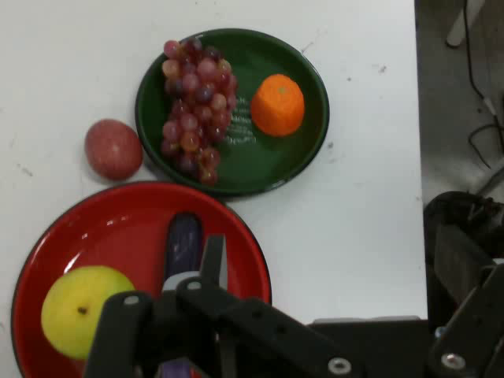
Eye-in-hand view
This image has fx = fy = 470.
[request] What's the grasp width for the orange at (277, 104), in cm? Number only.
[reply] 6.2
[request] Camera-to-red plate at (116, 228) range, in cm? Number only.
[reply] 50.6
